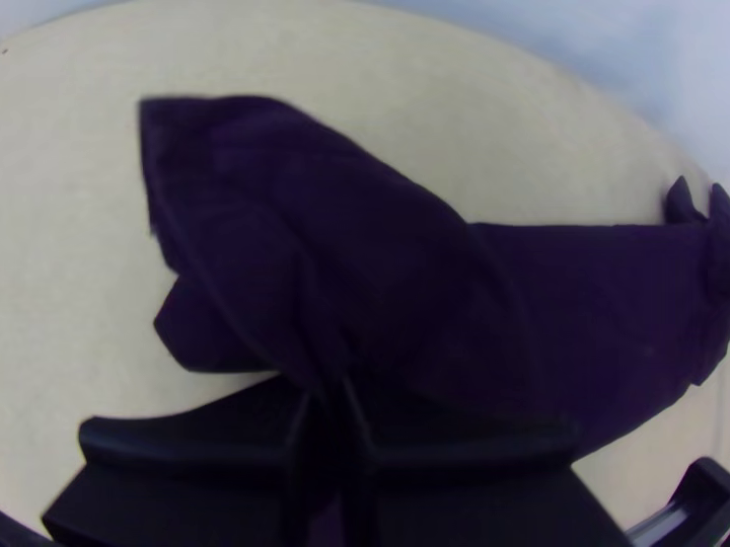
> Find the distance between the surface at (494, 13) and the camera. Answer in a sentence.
Along the camera's viewing axis, the surface at (494, 13) is 0.263 m out.
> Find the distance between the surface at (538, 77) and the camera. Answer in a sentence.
Along the camera's viewing axis, the surface at (538, 77) is 0.271 m out.
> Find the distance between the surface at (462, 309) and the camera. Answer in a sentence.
Along the camera's viewing axis, the surface at (462, 309) is 0.166 m out.
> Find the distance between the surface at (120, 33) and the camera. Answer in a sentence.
Along the camera's viewing axis, the surface at (120, 33) is 0.169 m out.
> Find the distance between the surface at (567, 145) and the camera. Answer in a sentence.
Along the camera's viewing axis, the surface at (567, 145) is 0.253 m out.
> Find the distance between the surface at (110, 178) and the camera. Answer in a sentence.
Along the camera's viewing axis, the surface at (110, 178) is 0.148 m out.
